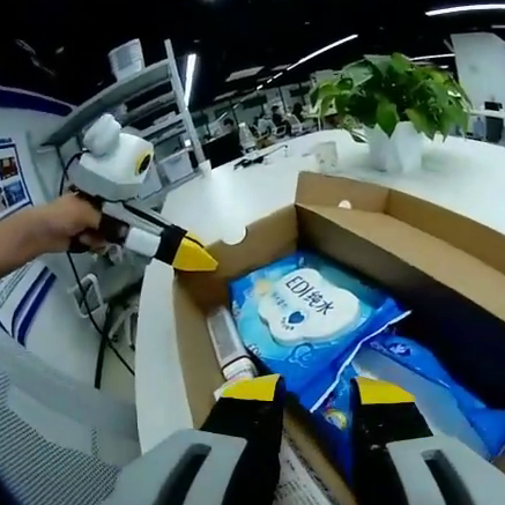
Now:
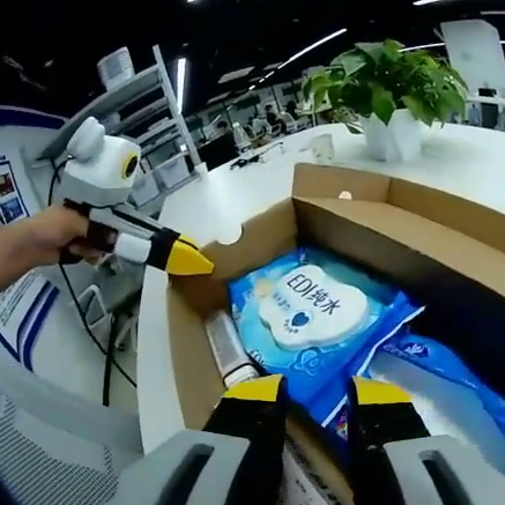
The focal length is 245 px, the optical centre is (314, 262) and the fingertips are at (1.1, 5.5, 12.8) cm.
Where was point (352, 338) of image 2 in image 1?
[343, 337]
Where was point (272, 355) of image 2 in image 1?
[269, 349]
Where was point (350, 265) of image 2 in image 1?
[345, 270]
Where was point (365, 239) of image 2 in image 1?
[360, 248]
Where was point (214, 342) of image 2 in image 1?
[214, 335]
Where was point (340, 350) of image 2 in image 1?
[331, 347]
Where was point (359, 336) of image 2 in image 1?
[349, 335]
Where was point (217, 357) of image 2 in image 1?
[217, 349]
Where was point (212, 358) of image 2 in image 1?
[211, 350]
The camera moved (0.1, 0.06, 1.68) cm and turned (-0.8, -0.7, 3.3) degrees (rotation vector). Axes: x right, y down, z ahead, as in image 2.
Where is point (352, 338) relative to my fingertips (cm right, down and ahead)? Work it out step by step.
In image 1: (343, 337)
Lens distortion: small
Corrected for the turn = (343, 337) rotated by (0.8, 0.7, -3.3) degrees = (350, 332)
Parallax in y = 332 - 338 = -6 px, too small to triangulate
Depth ≈ 15.0 cm
Right of the camera ≈ 2.4 cm
Down from the camera ≈ 4.8 cm
Offset = (right, down, depth) - fingertips = (2.4, 4.8, 15.0) - (1.1, 5.5, 12.8) = (1.3, -0.7, 2.2) cm
Would the fingertips close on that exact spot? no
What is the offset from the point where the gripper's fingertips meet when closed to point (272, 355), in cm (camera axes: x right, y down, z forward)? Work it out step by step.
In image 1: (269, 349)
Lens distortion: small
Corrected for the turn = (269, 349) rotated by (0.8, 0.7, -3.3) degrees = (277, 347)
Parallax in y = 347 - 355 = -8 px, too small to triangulate
Depth ≈ 16.6 cm
Right of the camera ≈ -3.1 cm
Down from the camera ≈ 6.7 cm
Offset = (right, down, depth) - fingertips = (-3.1, 6.7, 16.6) - (1.1, 5.5, 12.8) = (-4.2, 1.2, 3.8) cm
Would the fingertips close on that exact spot? no
